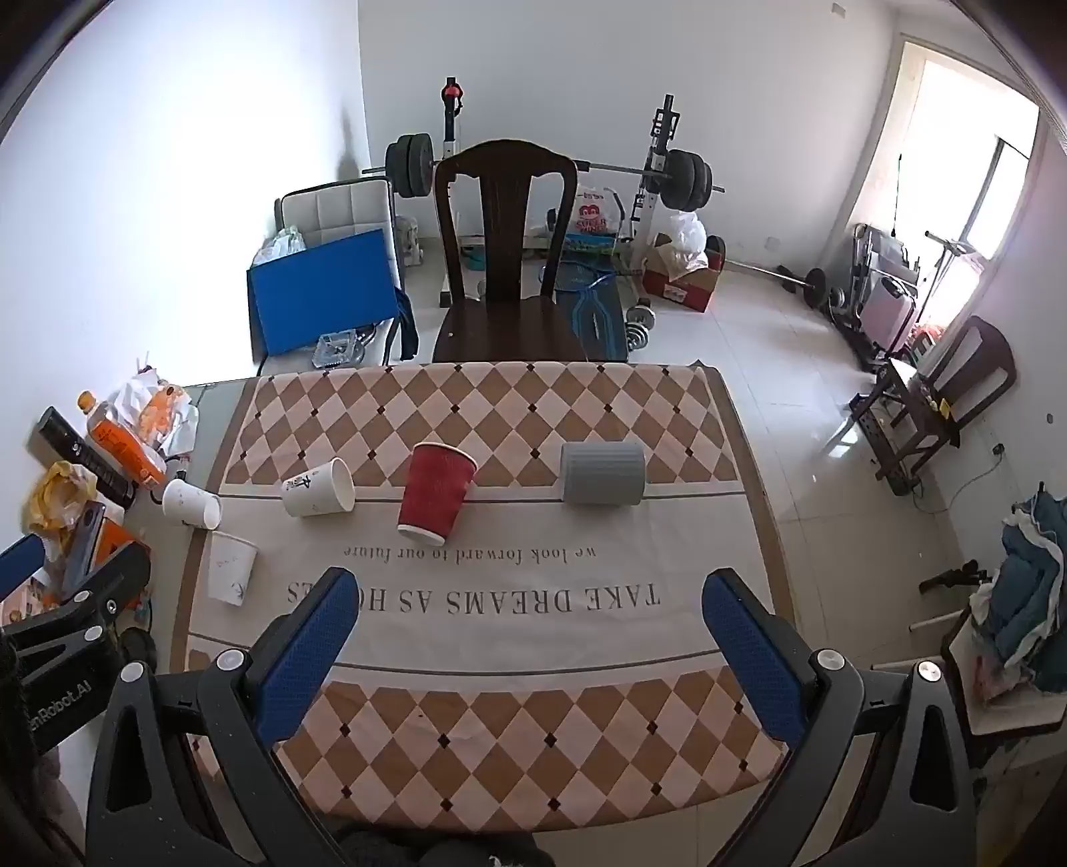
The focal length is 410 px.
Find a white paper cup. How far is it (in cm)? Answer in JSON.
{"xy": [324, 489], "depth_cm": 46.9}
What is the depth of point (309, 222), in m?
1.049
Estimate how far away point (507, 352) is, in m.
1.164
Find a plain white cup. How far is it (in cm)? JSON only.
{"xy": [231, 555], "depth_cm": 41.1}
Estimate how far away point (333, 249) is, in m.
1.009
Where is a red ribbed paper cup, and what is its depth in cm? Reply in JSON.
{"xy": [442, 471], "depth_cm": 48.1}
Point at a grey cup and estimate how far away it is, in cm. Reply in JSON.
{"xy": [601, 473], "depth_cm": 49.0}
